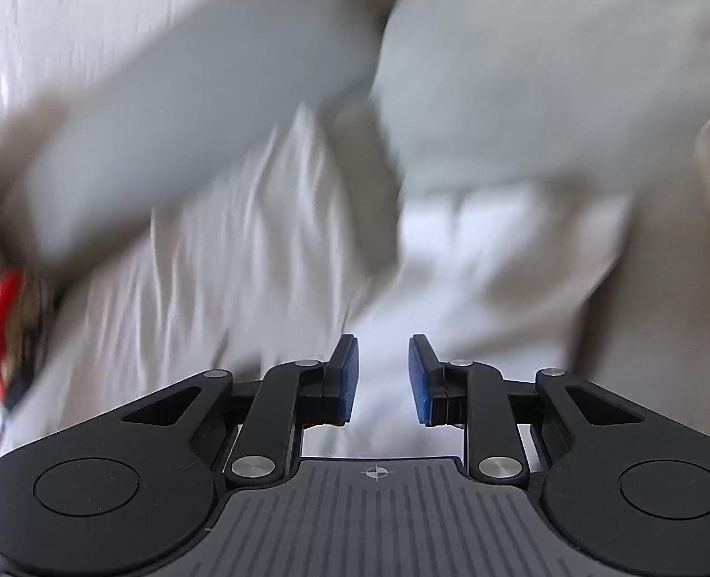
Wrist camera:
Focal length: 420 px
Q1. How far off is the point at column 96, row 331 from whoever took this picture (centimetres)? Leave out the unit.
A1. 48.1

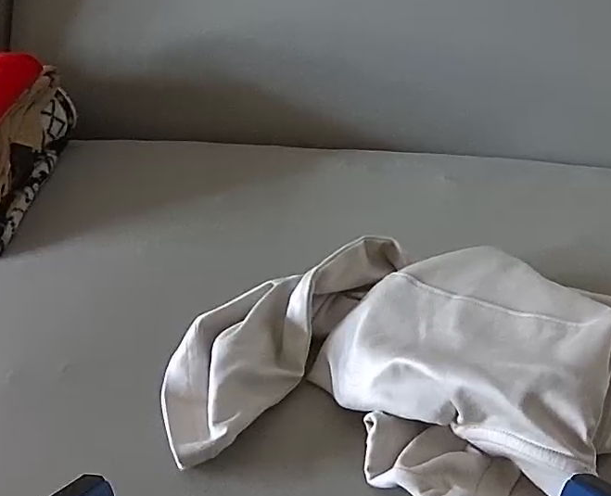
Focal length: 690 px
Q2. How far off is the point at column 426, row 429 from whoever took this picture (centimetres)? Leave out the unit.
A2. 37.8

